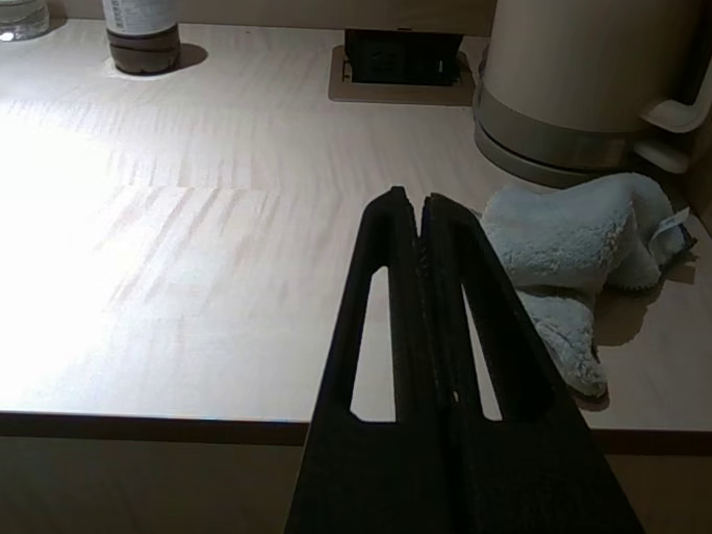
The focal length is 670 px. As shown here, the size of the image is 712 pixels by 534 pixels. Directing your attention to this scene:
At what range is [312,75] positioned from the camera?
63.9cm

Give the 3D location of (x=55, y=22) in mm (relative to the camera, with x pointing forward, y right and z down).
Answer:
(716, -321, -262)

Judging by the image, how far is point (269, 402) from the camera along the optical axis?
34.1cm

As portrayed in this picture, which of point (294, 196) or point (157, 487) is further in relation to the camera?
point (294, 196)

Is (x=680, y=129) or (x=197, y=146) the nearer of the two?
(x=680, y=129)

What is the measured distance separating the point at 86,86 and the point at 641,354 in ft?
1.661

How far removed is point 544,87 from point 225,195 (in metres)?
0.236

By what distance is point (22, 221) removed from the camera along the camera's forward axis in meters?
0.447

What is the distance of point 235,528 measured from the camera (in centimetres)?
38.3

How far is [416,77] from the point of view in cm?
62.8

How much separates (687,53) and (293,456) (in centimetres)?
37.2

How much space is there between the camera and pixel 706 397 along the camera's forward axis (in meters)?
0.352

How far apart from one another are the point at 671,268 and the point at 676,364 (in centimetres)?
8.6

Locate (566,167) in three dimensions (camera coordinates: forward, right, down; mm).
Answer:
(485, 154, -73)

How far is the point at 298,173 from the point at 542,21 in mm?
202

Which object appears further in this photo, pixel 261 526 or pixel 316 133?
pixel 316 133

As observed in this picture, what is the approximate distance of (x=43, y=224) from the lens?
1.456 ft

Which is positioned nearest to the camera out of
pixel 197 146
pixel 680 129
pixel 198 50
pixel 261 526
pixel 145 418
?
pixel 145 418

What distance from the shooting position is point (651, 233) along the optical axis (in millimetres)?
410

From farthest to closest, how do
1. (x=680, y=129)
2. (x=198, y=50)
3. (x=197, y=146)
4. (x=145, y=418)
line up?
(x=198, y=50)
(x=197, y=146)
(x=680, y=129)
(x=145, y=418)

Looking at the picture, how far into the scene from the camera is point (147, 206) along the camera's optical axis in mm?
465

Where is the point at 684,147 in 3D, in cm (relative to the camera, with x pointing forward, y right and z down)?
(46.1, 22.9, -8.4)

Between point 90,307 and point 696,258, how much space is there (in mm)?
382
